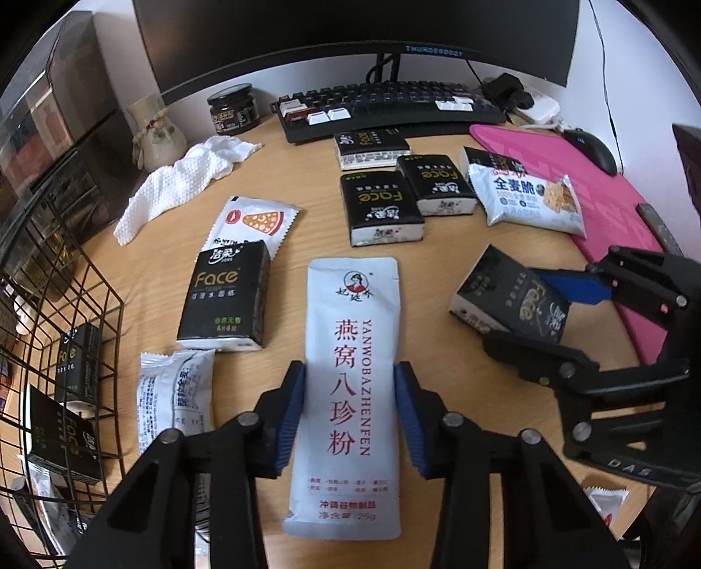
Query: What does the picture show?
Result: Black robot grippers are working over a cluttered wooden desk with tissue packs, snack packets and computer gear.
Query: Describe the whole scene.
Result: A wooden desk holds several black tissue packs, some snack packets and a long white packet with red Chinese writing. A keyboard, monitor, mouse and pink mat are at the back and right, and a black wire basket is on the left. Black gripper jaws reach in from the bottom and the right.
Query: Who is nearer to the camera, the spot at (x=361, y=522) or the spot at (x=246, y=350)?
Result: The spot at (x=361, y=522)
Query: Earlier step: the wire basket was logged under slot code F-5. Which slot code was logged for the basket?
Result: F-5
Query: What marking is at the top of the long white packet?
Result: A small figure logo with Chinese characters
